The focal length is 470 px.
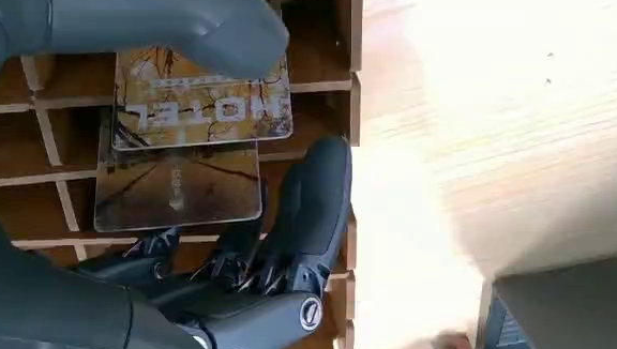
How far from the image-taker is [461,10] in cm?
22.7

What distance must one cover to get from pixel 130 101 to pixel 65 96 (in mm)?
23

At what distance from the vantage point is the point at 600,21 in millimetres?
243

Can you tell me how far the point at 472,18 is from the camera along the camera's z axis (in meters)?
0.232

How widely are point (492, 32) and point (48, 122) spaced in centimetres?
20.5

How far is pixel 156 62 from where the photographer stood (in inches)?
5.71

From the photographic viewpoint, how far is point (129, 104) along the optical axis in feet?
0.460

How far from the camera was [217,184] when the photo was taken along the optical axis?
0.152m

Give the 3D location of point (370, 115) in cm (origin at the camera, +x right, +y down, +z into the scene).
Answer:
(3.4, -3.3, 26.8)

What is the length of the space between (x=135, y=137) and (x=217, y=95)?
28 millimetres

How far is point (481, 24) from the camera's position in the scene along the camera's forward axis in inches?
9.24

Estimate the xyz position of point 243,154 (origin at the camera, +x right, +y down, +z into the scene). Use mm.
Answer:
(-22, -7, 156)

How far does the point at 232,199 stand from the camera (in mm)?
152

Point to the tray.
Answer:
(348, 5)
